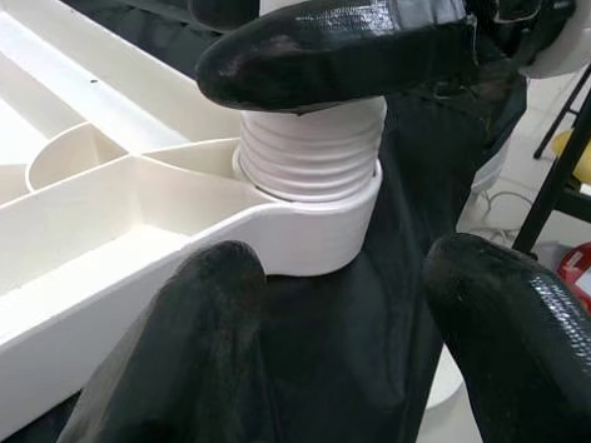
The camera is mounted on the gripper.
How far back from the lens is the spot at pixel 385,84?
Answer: approximately 11.9 centimetres
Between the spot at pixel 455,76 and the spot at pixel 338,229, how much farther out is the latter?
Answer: approximately 4.5 centimetres
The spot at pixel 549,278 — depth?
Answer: approximately 7.0 centimetres
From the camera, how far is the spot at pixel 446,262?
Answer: approximately 8.9 centimetres
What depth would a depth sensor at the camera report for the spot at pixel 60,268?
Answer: approximately 17.1 centimetres
